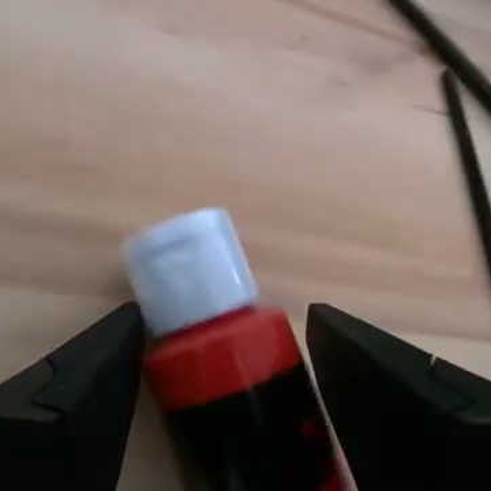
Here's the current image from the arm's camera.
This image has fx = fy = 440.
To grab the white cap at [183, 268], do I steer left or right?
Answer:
left
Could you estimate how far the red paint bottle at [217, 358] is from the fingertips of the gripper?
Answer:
20 mm
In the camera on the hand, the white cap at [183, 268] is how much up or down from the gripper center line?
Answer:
19 mm up
